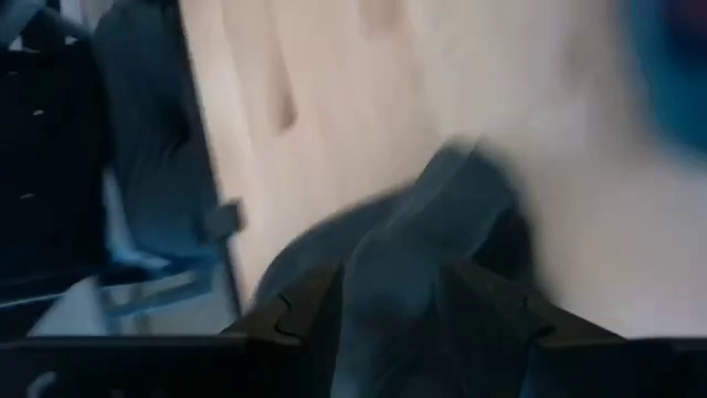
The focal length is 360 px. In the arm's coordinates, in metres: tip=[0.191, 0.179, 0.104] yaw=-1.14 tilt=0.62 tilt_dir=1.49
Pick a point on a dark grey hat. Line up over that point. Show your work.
Dark grey hat: pixel (409, 254)
Spot straight below the gripper: (454, 234)
Gap right in the picture ≈ -0.019 m
Gap up in the picture ≈ -0.010 m
Picture right, in the arm's axes = (cos(yaw), sin(yaw)) = (cos(-1.14), sin(-1.14)) = (0.418, -0.909)
Picture up, in the arm's axes = (-sin(yaw), cos(yaw)) = (0.909, 0.418)
Move = gap right · picture right + gap up · picture up = -0.019 · (0.418, -0.909) + (-0.010) · (0.909, 0.418) = (-0.017, 0.013) m
New position = tip + move = (0.191, 0.179) + (-0.017, 0.013) = (0.174, 0.192) m
Distance to move = √((-0.017)² + 0.013²) = 0.021 m
Lined up already (within 0.02 m)? 0.021 ≥ 0.02, so no
